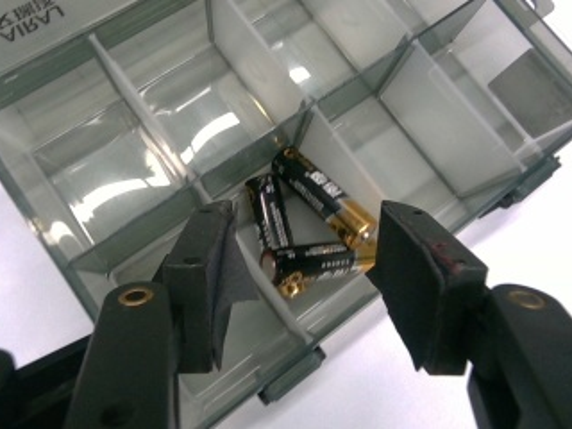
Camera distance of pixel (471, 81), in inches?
7.5
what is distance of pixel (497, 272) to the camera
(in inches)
6.9
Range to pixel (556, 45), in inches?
6.2
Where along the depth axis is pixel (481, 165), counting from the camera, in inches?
6.1
